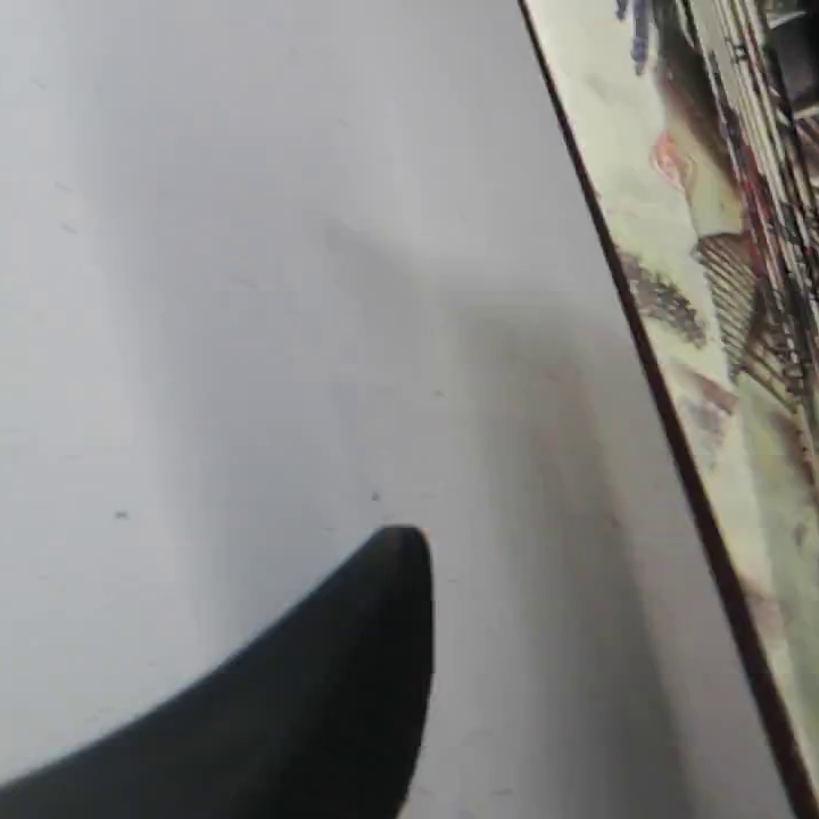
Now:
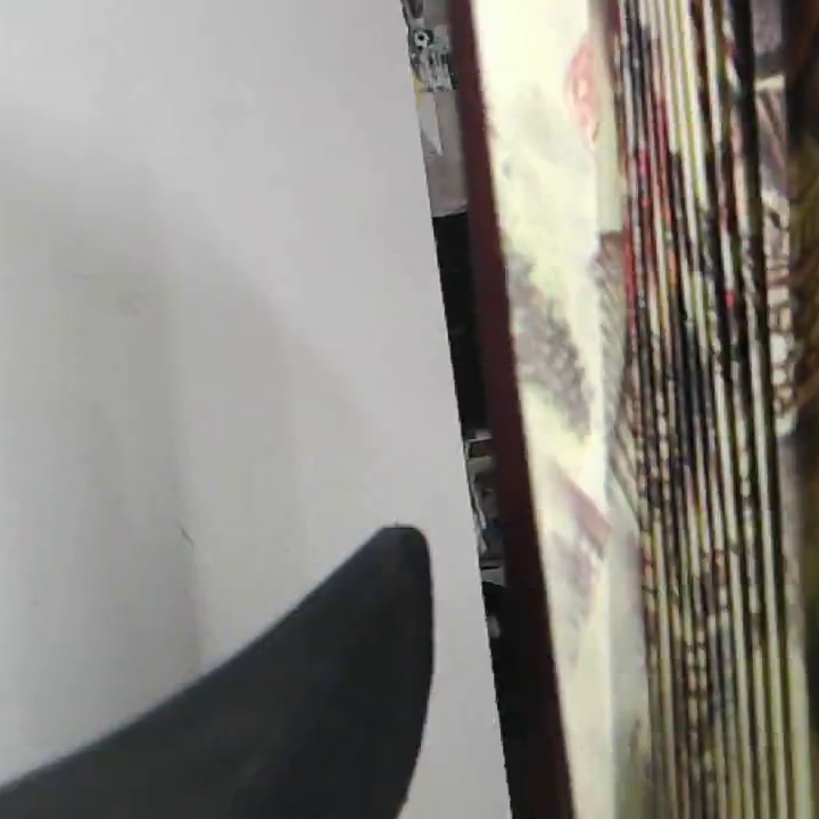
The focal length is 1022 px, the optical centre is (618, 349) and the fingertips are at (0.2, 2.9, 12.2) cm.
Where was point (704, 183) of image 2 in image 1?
[780, 186]
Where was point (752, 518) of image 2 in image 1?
out of view
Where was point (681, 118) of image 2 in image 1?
[761, 154]
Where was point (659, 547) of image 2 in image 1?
[804, 420]
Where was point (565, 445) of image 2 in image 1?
[685, 350]
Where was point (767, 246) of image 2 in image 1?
out of view
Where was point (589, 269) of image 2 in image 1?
[690, 254]
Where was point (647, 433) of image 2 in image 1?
[783, 351]
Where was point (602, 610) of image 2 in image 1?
[735, 444]
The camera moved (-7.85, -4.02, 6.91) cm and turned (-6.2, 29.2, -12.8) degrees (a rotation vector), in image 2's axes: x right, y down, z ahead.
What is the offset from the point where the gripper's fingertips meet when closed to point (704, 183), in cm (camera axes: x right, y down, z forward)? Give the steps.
Match in image 1: (780, 186)
Lens distortion: small
Corrected for the turn = (780, 186) rotated by (6.2, -29.2, 12.8) degrees = (293, 41)
Shift in x = 293 - 704 = -411 px
Pixels from centre = 293 - 618 = -325 px
Depth = (focal length * move right - pixels from centre * move ahead) / shift = (1022 * (-7.85) - (-325) * 6.91) / (-411) = (-8022.7 - (-2245.75)) / (-411) = -5776.95 / (-411) = 14.1 cm
Right of the camera = (x - centre x) * depth / focal length = (704 - 618) * 14.1 / 1022 = 1.2 cm
Down from the camera = (y - centre y) * depth / focal length = (183 - 349) * 14.1 / 1022 = -2.3 cm
Offset = (right, down, depth) - fingertips = (1.2, -2.3, 14.1) - (0.2, 2.9, 12.2) = (1.0, -5.2, 1.9) cm
Would the fingertips close on that exact spot? no
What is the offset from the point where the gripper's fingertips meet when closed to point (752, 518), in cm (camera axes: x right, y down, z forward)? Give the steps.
Match in image 1: out of view, so can't triangulate
Estimated depth: about 13.9 cm
Right of the camera = (x - centre x) * depth / focal length = (752 - 618) * 13.9 / 1022 = 1.8 cm
Down from the camera = (y - centre y) * depth / focal length = (518 - 349) * 13.9 / 1022 = 2.3 cm
Offset = (right, down, depth) - fingertips = (1.8, 2.3, 13.9) - (0.2, 2.9, 12.2) = (1.6, -0.6, 1.7) cm
Would the fingertips close on that exact spot? no
